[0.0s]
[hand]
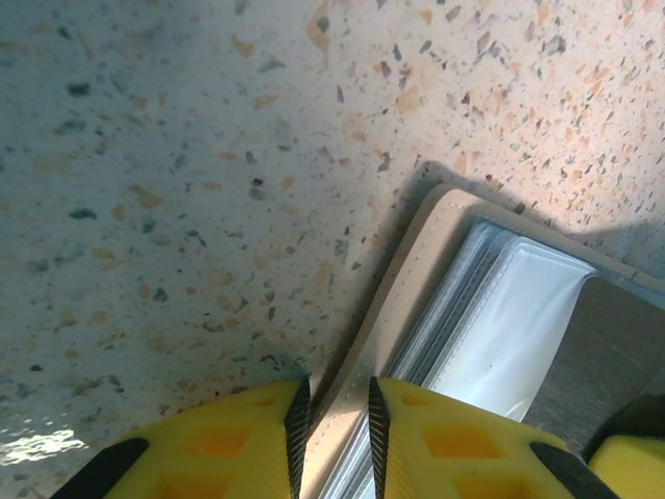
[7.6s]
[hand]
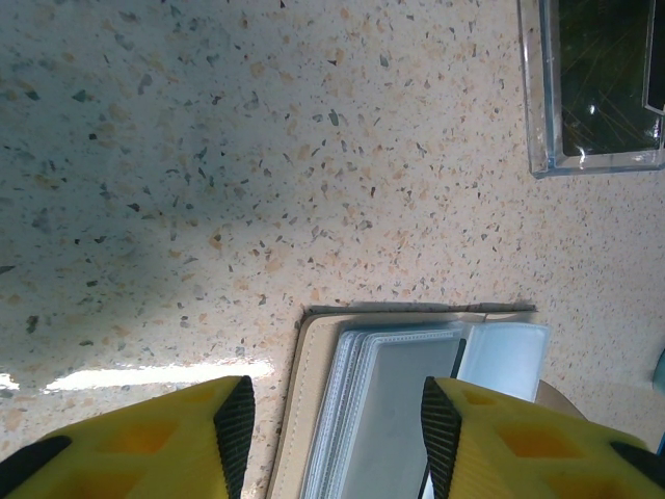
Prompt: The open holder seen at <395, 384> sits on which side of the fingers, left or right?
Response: Hmm, right.

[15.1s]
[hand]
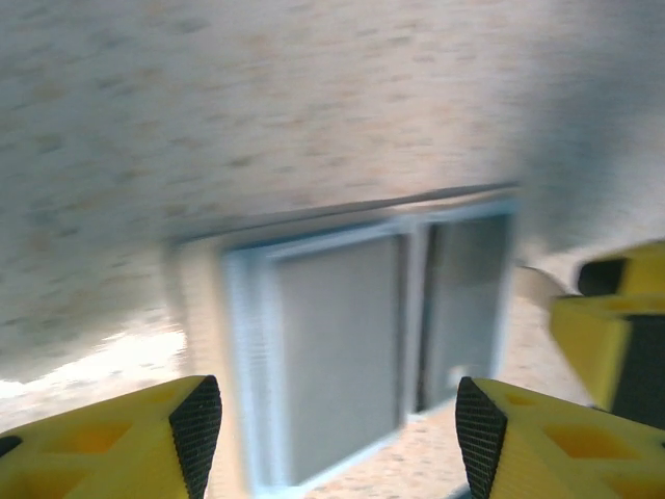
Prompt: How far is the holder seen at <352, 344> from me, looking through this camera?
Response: Around 158 mm.

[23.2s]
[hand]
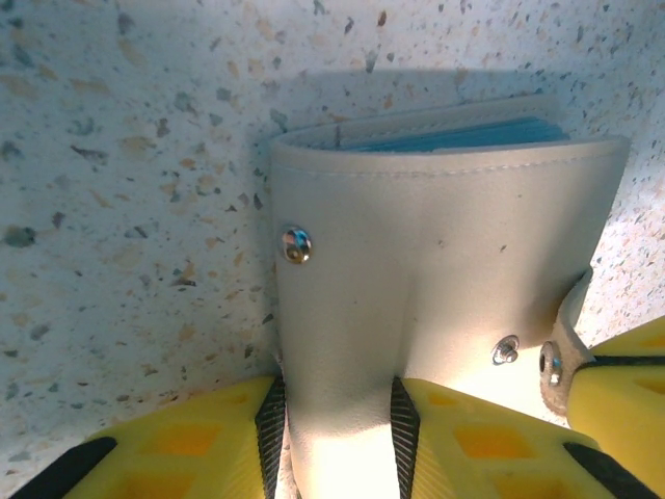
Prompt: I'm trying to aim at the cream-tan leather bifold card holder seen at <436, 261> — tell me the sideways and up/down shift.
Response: Shift it 18 mm to the right and 37 mm up.

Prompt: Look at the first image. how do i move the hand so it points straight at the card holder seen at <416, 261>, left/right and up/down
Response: Just 16 mm to the right and 32 mm up.

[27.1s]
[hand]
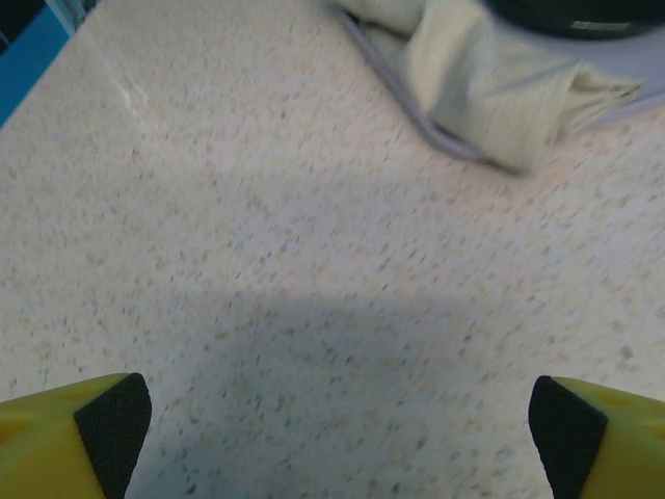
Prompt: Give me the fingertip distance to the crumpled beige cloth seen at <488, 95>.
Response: It's 179 mm.

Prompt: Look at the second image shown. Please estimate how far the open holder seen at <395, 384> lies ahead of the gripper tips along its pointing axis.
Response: 48 mm or so.

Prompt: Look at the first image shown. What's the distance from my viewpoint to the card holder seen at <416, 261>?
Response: About 85 mm from the camera.

